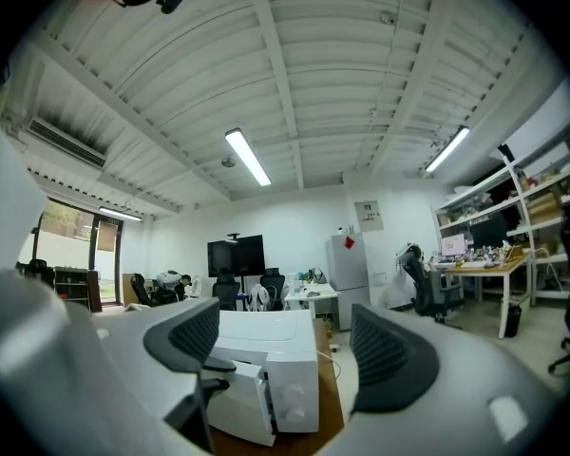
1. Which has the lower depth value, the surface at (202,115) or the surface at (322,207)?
the surface at (202,115)
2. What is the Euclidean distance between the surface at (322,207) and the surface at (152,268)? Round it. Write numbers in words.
four hundred sixty-eight centimetres
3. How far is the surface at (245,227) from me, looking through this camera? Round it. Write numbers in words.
two hundred ninety-seven centimetres
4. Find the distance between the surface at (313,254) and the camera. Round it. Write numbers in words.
two hundred sixty-eight centimetres
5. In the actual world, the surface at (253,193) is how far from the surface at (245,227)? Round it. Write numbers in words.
eighty centimetres
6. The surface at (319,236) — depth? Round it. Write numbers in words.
two hundred seventy-four centimetres
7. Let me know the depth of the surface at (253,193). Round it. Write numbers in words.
three hundred fourteen centimetres
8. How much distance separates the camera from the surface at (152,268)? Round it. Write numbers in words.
three hundred five centimetres
